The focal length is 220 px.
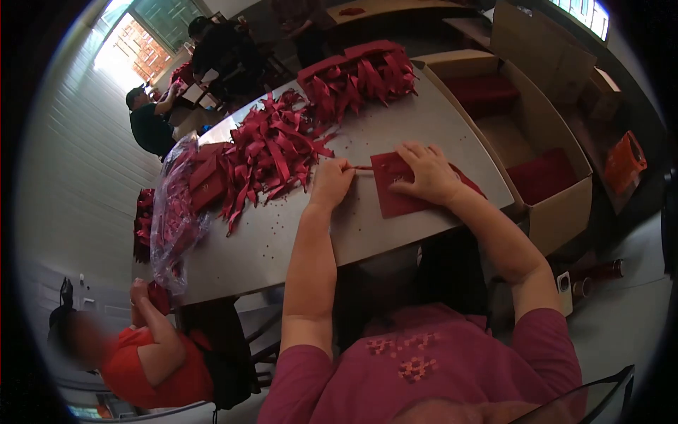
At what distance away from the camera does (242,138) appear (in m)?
0.516

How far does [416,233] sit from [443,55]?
0.787 m

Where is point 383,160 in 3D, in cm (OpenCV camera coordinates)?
(7.5, -13.2, 43.0)

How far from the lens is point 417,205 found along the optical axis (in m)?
0.412

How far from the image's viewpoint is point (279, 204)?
19.48 inches

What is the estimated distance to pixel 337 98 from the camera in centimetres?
51.1

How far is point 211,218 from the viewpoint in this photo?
533 mm

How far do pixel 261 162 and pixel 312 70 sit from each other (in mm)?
286

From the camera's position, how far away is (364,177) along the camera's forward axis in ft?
1.574

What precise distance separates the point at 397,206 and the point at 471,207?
14.5 centimetres

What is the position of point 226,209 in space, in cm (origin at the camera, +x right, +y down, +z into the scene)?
(-33.3, -4.0, 53.2)

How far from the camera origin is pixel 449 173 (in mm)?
356

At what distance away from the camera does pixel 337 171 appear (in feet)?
1.322

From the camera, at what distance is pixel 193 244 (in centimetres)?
51.2

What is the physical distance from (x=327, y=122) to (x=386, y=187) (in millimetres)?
263

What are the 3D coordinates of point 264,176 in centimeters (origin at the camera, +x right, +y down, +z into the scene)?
(-21.5, -12.5, 52.8)
